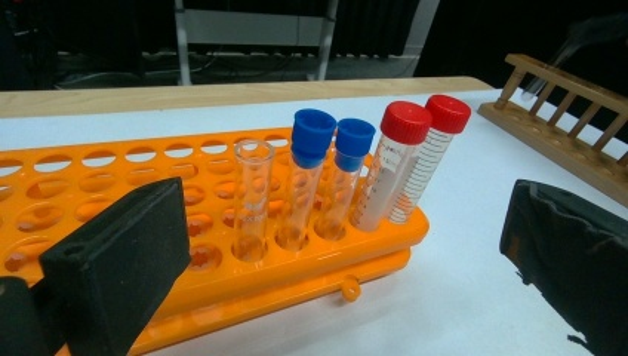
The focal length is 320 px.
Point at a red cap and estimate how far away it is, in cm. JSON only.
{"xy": [406, 122], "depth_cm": 13.6}
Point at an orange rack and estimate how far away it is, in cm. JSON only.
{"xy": [61, 181], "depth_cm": 17.5}
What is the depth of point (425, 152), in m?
0.163
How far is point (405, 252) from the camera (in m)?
0.207
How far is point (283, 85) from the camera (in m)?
0.475
